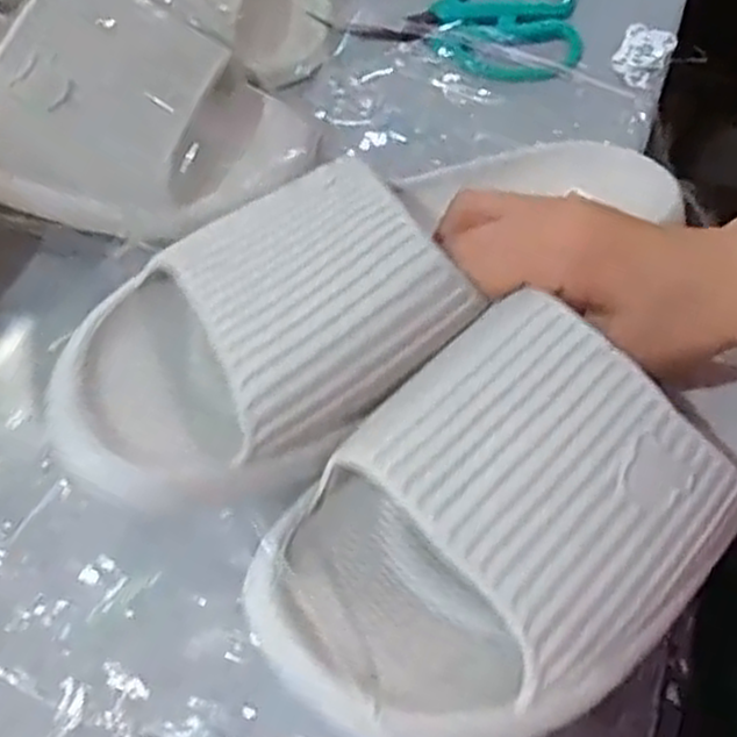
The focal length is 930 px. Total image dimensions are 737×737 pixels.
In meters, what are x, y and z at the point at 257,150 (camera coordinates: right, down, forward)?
(-0.055, -0.109, 0.462)

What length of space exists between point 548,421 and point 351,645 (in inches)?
3.53

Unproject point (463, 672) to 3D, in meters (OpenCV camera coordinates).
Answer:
(0.030, 0.091, 0.298)

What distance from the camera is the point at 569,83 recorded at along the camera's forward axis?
491 millimetres

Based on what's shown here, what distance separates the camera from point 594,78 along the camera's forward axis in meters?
0.491

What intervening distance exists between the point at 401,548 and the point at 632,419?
9.0 cm

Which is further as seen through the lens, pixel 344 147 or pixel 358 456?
pixel 344 147

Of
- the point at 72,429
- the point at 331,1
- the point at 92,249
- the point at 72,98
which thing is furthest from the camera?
the point at 331,1

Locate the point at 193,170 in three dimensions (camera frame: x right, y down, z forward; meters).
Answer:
(-0.083, -0.095, 0.447)

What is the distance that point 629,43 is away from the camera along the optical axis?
1.632 feet

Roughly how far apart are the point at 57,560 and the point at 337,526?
0.511ft

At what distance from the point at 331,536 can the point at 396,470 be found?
0.128 ft

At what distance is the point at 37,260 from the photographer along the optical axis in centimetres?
49.8

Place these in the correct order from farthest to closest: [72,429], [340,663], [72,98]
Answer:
[72,98] → [72,429] → [340,663]

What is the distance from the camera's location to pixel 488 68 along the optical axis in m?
0.504

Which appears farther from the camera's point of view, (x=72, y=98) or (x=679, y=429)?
(x=72, y=98)

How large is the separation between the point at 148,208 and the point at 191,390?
14.4cm

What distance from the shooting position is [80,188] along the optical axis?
44.4cm

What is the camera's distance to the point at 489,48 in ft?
1.658

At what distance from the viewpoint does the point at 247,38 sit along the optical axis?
0.496 metres

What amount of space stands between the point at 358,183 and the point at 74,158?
0.166m

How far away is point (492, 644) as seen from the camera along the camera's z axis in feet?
1.001

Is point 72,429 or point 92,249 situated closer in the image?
point 72,429
